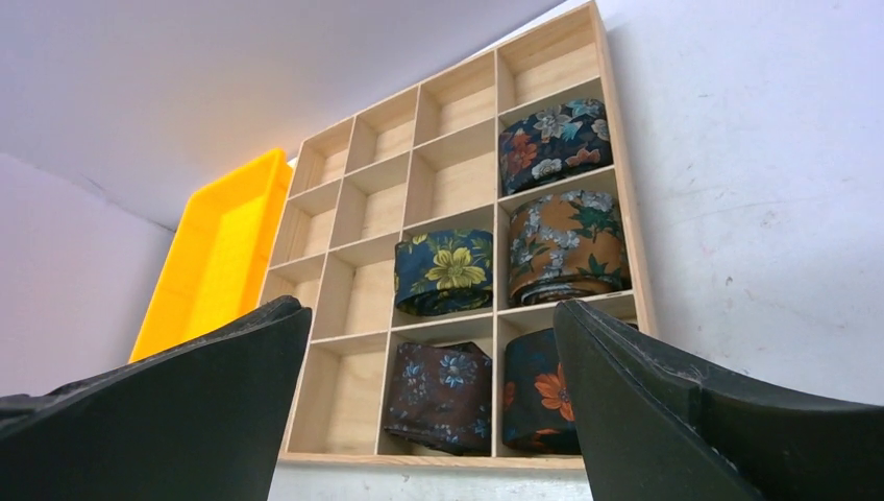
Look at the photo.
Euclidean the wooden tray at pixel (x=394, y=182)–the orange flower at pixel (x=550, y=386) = 358 mm
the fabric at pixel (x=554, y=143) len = 97 mm
